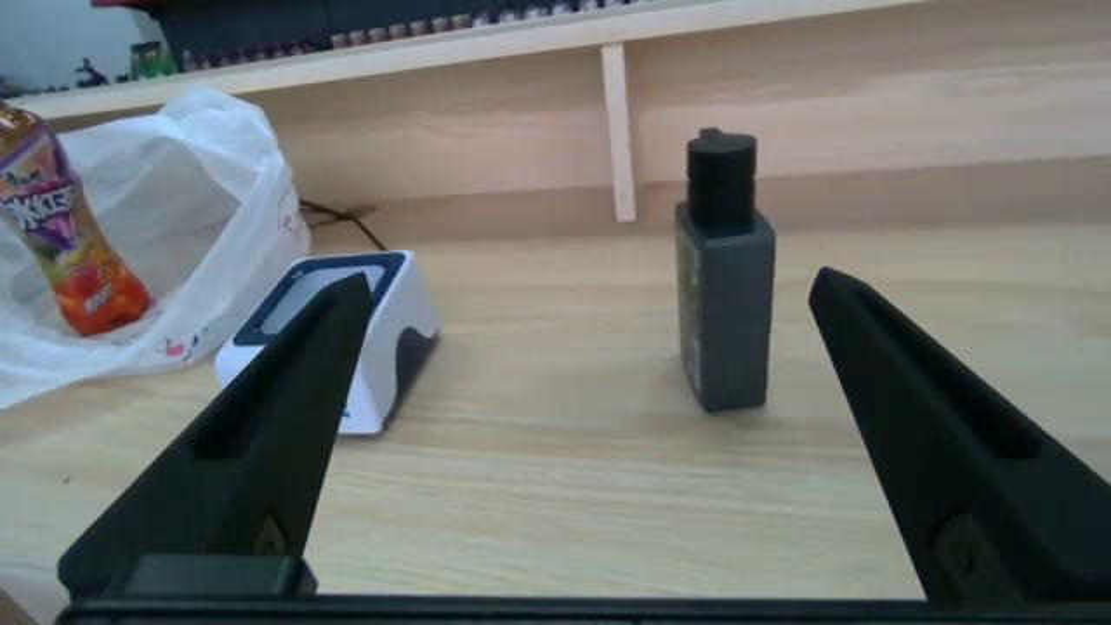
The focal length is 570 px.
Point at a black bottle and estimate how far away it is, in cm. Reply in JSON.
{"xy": [723, 231], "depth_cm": 25.3}
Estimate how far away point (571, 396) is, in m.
0.33
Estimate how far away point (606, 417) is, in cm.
30.9
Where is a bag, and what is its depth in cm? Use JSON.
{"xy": [183, 167], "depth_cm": 55.4}
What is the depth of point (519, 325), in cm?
40.1
